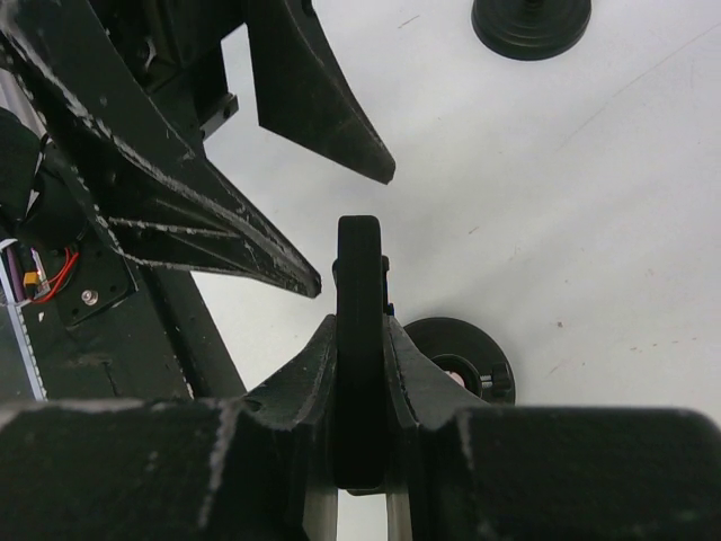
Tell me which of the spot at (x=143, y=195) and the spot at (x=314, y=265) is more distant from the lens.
spot at (x=314, y=265)

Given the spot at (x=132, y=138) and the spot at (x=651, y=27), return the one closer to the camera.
spot at (x=132, y=138)

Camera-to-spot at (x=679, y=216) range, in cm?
36.5

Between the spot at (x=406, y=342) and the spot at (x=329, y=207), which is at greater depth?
spot at (x=329, y=207)

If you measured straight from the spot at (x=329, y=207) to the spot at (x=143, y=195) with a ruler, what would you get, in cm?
25.4

